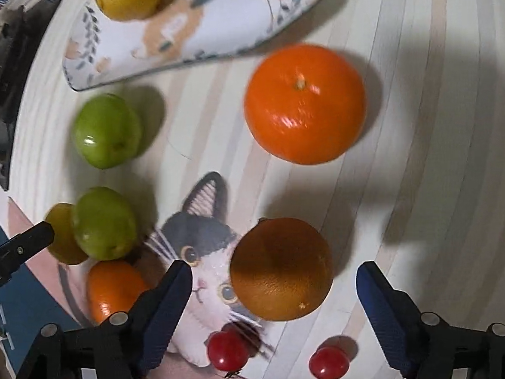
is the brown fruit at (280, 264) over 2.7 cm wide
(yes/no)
yes

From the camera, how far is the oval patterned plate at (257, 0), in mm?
156

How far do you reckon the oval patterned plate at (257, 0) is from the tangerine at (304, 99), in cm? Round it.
11

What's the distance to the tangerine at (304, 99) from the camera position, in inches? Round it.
4

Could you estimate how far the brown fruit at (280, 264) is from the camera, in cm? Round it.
12

